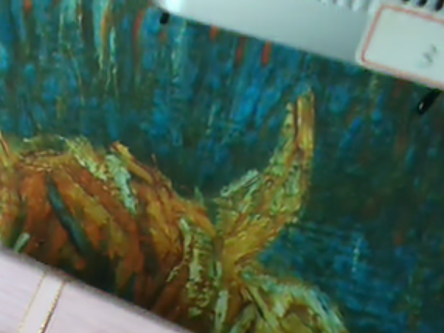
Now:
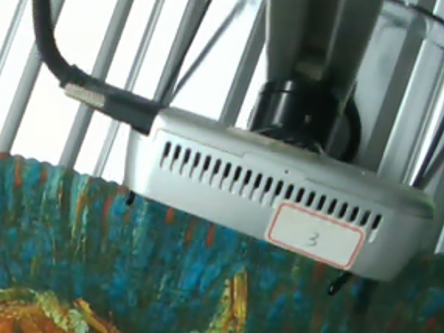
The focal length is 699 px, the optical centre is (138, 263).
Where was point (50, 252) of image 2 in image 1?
[77, 90]
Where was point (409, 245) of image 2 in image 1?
out of view
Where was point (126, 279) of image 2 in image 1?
[168, 114]
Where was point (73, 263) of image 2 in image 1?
[105, 101]
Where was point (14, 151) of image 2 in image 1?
out of view
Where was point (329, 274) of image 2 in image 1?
[416, 85]
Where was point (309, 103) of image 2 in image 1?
out of view
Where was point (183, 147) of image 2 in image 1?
out of view
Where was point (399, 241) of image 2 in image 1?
out of view
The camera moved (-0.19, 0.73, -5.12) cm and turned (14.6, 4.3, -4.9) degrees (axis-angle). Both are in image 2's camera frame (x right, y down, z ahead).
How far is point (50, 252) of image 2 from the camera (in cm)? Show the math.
In image 1: (77, 90)
Lens distortion: small
With the camera's turn undone = (77, 90) rotated by (-14.6, -4.3, 4.9) degrees = (33, 264)
Parallax in x = 33 - 50 = -17 px
Pixels from centre = 33 - 138 = -105 px
Depth = (focal length × move right - pixels from centre × move ahead) / parallax = (699 × (-0.19) - (-105) × (-5.12)) / (-17) = (-132.81 - 537.6) / (-17) = -670.41 / (-17) = 39.4 cm
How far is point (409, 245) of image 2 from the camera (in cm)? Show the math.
In image 1: out of view, so can't triangulate
Depth by eye ≈ 19.2 cm
